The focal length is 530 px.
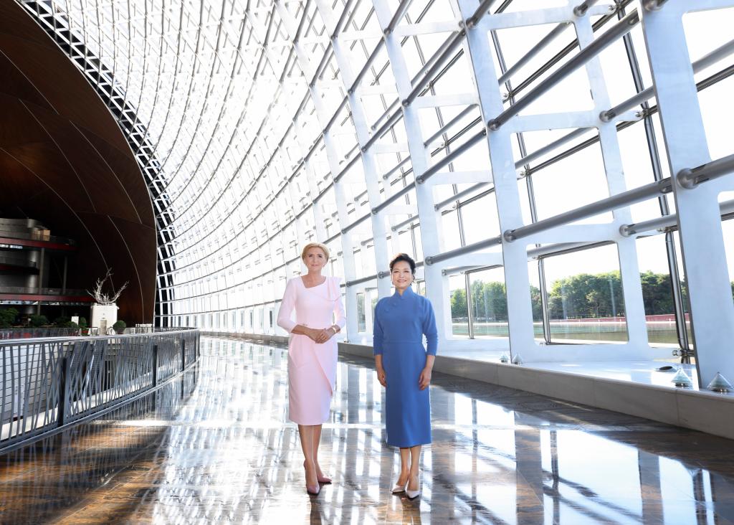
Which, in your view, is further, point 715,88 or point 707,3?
point 715,88

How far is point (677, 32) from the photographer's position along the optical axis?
21.2 feet

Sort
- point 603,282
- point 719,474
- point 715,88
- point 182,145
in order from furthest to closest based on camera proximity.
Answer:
point 182,145
point 603,282
point 715,88
point 719,474

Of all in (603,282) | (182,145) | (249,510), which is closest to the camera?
(249,510)

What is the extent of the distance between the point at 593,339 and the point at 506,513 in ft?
36.5

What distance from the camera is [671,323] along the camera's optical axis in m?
11.2

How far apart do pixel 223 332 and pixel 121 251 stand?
16.1 metres

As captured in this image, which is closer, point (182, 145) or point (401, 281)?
point (401, 281)

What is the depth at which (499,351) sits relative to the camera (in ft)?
50.1

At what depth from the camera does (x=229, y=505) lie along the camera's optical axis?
3.62 metres

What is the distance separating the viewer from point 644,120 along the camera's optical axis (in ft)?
37.8

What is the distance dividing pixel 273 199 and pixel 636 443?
2936 centimetres

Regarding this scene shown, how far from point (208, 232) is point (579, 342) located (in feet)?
159

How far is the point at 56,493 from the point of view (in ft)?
12.7

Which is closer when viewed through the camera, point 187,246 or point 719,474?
point 719,474

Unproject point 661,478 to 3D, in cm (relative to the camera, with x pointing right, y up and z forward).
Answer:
(228, -167, 410)

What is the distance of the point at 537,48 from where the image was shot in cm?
1279

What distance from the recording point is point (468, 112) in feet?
54.6

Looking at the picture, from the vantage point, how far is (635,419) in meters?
6.56

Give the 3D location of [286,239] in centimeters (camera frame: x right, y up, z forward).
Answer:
(-535, 150, 3509)

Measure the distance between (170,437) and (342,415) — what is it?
238 centimetres

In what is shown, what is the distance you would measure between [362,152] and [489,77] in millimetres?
8172

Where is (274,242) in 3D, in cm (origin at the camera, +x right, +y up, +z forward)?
(-678, 145, 3897)
